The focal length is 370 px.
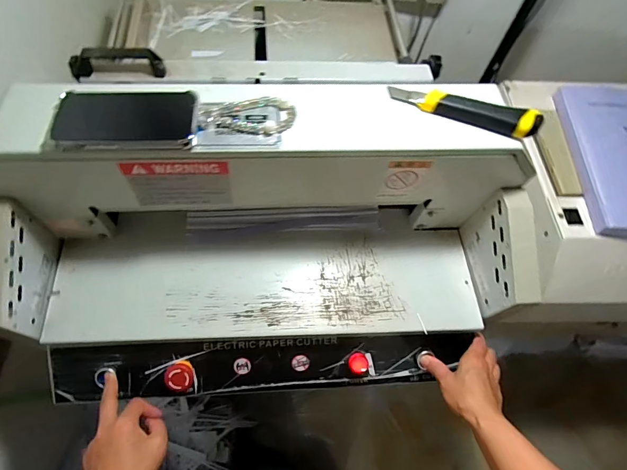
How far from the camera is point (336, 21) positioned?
81.0cm

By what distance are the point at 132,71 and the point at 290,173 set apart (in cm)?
33.5

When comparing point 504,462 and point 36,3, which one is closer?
point 504,462

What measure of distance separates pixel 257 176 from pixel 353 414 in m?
1.058

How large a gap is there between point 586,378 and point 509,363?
28.0cm

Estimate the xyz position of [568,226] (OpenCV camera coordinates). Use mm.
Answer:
(400, -13, 616)

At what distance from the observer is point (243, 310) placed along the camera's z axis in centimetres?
51.0

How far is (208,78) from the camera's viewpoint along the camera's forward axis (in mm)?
624

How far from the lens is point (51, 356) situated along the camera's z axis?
48.3 centimetres

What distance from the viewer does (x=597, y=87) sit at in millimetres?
731

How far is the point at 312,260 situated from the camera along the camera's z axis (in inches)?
21.96

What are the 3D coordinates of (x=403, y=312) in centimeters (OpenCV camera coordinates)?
(12.6, 11.0, 53.6)

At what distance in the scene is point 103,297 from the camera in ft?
1.658

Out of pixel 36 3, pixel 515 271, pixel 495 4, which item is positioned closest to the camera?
pixel 515 271

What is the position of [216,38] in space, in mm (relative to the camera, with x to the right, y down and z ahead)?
(-202, -404, 754)

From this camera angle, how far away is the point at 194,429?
1006 millimetres

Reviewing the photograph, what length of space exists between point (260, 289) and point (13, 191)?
1.094ft

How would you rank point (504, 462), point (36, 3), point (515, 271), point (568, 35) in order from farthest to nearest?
point (568, 35), point (36, 3), point (515, 271), point (504, 462)

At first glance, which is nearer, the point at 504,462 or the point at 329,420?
the point at 504,462

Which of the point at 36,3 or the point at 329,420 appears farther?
the point at 329,420

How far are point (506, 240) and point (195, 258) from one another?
17.06 inches

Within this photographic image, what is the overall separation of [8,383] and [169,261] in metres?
0.441

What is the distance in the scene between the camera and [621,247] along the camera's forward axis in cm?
66.5
